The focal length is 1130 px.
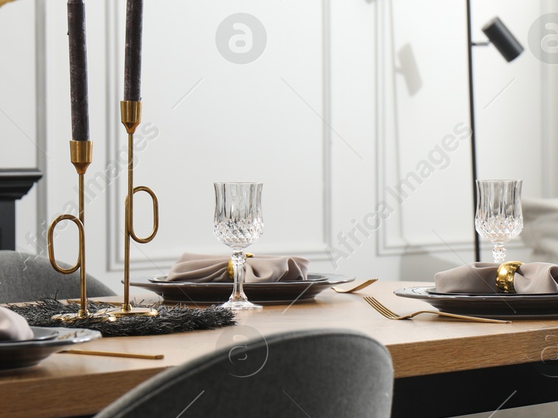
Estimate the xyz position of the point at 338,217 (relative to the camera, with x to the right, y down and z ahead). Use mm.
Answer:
(171, 24, 3258)

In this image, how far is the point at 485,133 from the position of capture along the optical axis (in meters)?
3.70

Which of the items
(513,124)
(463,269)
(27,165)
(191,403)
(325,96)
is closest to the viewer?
(191,403)

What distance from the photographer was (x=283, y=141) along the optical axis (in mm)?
3139

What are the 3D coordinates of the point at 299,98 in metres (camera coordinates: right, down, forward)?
(0.06, -0.31, 3.18)

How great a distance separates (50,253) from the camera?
4.01 ft

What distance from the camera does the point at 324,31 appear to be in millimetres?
3225

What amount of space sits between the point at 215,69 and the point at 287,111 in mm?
267

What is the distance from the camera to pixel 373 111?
3353mm

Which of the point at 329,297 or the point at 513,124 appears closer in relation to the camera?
the point at 329,297

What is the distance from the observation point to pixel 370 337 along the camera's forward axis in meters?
0.75

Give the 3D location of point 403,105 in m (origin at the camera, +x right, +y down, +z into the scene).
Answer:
(0.38, -0.32, 3.43)

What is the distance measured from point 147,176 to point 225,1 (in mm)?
528

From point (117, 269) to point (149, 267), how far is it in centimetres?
8

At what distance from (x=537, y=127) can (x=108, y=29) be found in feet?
5.68

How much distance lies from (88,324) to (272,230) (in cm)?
193

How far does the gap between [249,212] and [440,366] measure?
41 centimetres

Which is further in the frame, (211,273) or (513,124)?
(513,124)

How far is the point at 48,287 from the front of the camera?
183 centimetres

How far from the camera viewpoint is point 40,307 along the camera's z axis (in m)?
1.40

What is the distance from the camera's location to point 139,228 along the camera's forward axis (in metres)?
2.87

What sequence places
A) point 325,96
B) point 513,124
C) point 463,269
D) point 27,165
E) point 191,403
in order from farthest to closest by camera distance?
point 513,124
point 325,96
point 27,165
point 463,269
point 191,403

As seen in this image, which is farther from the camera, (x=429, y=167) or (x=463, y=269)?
(x=429, y=167)
